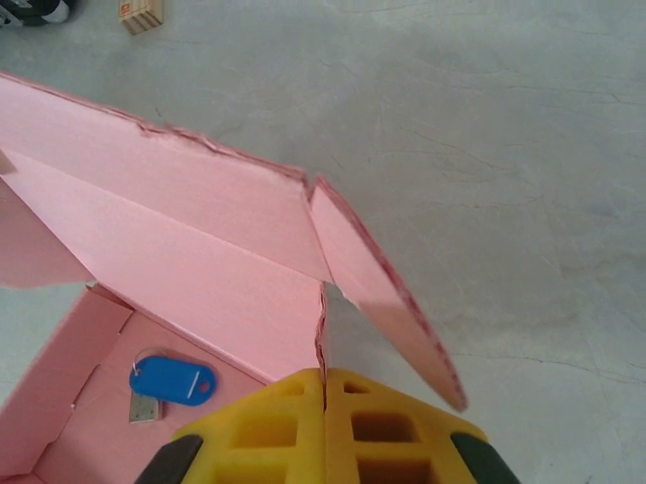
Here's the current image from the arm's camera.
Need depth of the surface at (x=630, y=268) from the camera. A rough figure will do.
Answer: 18 cm.
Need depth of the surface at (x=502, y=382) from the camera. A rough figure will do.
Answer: 18 cm.
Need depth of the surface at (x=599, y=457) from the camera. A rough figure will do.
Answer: 17 cm.
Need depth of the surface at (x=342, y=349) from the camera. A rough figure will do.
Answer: 21 cm.
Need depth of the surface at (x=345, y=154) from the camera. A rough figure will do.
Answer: 23 cm.
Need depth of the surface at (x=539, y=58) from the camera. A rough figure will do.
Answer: 21 cm.
